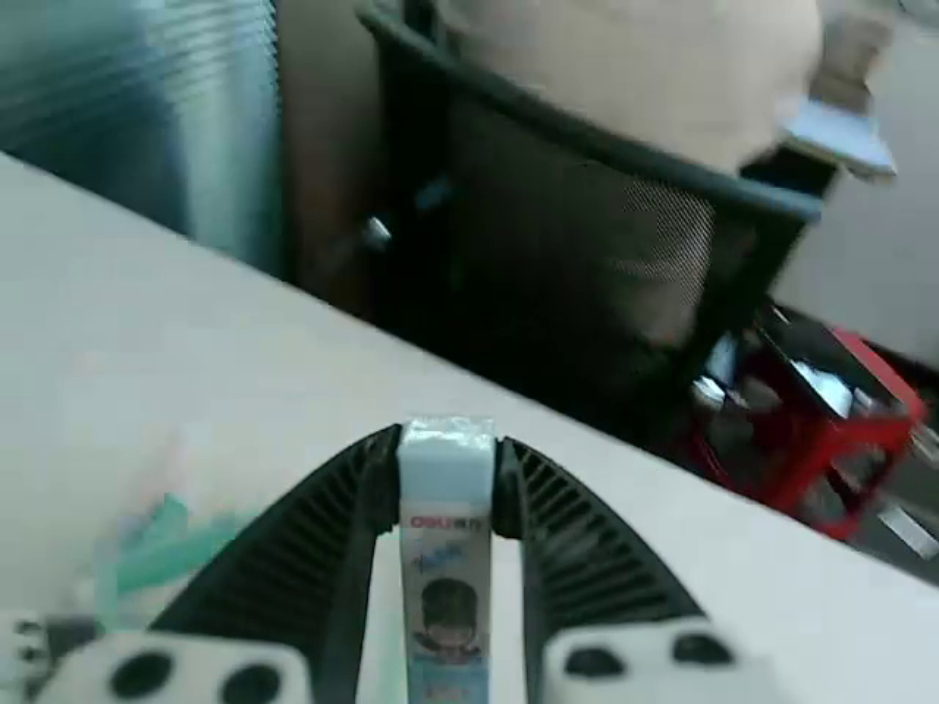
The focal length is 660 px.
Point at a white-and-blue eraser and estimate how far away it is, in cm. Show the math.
Location: (443, 550)
Edges: (401, 561), (490, 561)
Size in the image = 490 - 401 = 89 px
Actual size ~ 1.9 cm
Distance = focal length * actual size / size in the image = 660 * 1.9 / 89 = 14.1 cm
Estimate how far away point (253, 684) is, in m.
0.075
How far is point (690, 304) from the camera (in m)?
0.773
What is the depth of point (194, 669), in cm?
7.4
